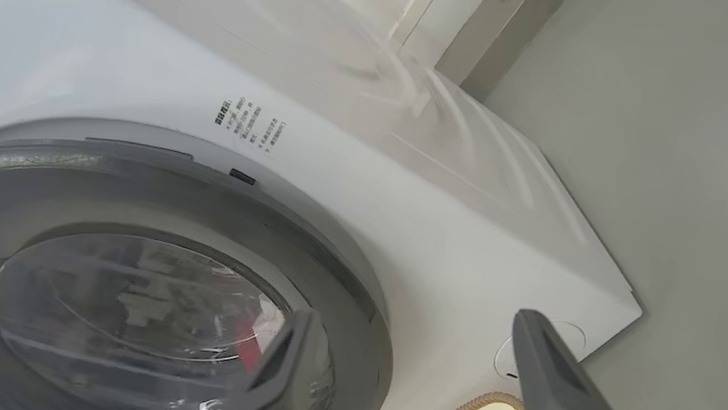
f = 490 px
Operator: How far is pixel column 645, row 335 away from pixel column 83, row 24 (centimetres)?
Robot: About 60.9 centimetres.
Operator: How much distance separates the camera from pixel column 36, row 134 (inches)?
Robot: About 14.8 inches.
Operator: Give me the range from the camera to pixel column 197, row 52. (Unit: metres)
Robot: About 0.365 metres.
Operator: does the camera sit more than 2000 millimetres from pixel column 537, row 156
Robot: No.
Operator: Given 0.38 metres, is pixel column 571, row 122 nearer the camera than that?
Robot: No.
